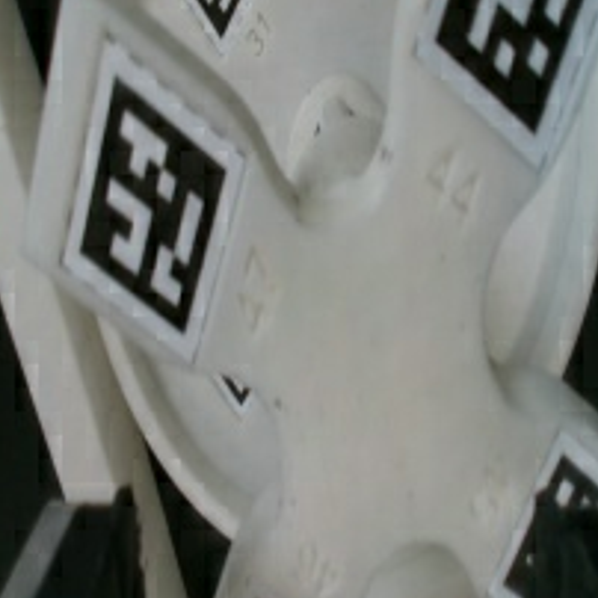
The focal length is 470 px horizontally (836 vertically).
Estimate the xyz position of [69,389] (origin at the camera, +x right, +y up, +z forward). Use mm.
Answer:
(-90, -20, 186)

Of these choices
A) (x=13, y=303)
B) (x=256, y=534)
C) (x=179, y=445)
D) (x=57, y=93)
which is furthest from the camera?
(x=179, y=445)

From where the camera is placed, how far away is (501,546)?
0.314 feet

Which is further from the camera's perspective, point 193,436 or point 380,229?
point 193,436

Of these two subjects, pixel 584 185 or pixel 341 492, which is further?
pixel 584 185

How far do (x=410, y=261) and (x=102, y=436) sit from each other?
15.3 centimetres

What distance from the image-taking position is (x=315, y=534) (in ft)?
0.312

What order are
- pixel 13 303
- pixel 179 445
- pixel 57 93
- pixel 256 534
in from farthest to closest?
pixel 179 445 → pixel 13 303 → pixel 256 534 → pixel 57 93

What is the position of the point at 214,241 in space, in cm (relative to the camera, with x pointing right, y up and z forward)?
(-1.5, 0.6, 8.3)

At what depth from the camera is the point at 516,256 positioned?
7.82 inches

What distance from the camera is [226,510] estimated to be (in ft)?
0.699

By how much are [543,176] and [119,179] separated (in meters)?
0.073

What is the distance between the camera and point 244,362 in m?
0.087

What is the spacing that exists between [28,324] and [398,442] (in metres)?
0.151

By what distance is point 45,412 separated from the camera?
0.612 ft

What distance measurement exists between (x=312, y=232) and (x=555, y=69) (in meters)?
0.043

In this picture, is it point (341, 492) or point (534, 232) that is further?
point (534, 232)

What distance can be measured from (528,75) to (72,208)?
3.08 inches

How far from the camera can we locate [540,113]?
0.078 m

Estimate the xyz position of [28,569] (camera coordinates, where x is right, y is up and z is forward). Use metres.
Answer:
(-0.038, -0.022, 0.067)

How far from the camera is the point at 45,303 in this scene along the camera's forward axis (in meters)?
0.178

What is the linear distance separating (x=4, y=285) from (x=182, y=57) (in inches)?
5.15

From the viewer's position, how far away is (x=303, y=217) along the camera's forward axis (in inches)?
3.34
